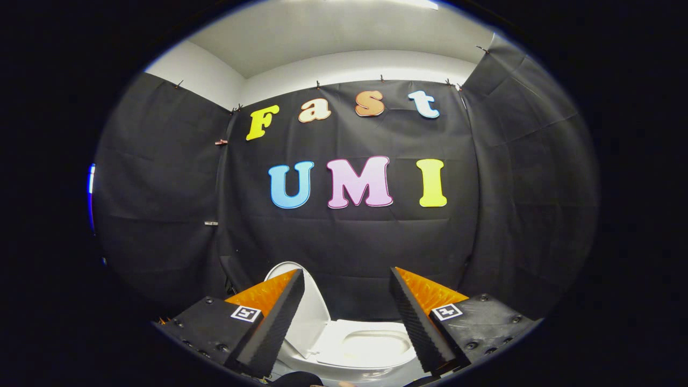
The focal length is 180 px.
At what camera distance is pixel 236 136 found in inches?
46.63

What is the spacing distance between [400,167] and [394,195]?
182 millimetres

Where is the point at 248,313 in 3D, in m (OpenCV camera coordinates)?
(-0.052, 0.067, 0.062)

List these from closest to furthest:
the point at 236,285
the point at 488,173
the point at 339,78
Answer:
the point at 488,173, the point at 236,285, the point at 339,78

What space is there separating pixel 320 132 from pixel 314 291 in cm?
103.5

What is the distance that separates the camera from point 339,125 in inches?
41.32

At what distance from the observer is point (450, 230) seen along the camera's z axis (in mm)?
843

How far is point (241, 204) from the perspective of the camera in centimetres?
105.3

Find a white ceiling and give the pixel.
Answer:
(333, 32)

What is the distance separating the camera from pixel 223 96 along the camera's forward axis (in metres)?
1.18

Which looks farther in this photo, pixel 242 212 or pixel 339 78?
pixel 339 78

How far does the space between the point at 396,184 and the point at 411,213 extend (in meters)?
0.19

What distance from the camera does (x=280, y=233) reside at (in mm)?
988

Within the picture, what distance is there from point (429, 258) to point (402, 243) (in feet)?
0.64

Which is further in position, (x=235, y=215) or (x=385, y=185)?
(x=235, y=215)

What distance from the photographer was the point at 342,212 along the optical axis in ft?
3.08

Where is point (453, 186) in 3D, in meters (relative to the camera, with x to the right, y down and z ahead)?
(0.595, -0.093, 0.870)

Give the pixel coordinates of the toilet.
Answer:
[371,349]

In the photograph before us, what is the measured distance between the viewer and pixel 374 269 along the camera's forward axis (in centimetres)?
87.6
